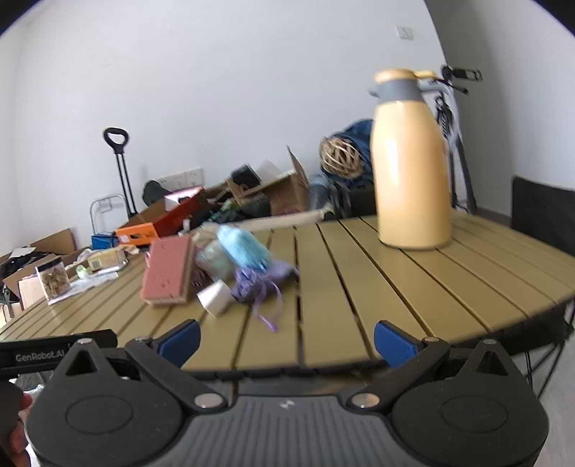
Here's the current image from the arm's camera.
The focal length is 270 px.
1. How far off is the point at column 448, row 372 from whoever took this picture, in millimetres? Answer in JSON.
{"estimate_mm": 77}
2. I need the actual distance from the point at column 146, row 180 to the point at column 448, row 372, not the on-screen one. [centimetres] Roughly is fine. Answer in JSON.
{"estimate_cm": 148}
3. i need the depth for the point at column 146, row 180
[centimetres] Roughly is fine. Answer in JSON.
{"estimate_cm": 123}
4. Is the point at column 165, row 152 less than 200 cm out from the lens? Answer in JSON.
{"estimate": true}
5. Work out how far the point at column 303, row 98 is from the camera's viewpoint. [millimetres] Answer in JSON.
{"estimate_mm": 1112}
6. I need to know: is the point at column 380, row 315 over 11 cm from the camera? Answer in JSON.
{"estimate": true}
